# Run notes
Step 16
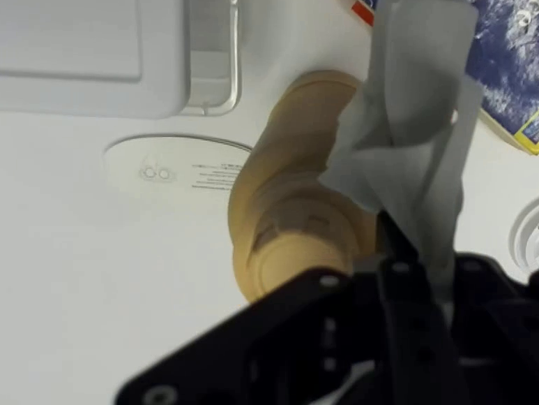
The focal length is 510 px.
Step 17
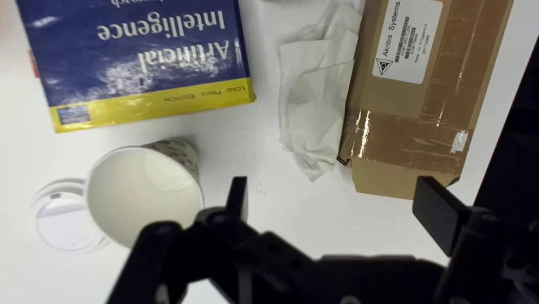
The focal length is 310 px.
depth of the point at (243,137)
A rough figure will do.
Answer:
approx. 0.35 meters
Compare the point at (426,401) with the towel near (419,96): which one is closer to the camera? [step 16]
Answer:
the point at (426,401)
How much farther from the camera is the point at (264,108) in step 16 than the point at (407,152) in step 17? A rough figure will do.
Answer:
0.10 meters
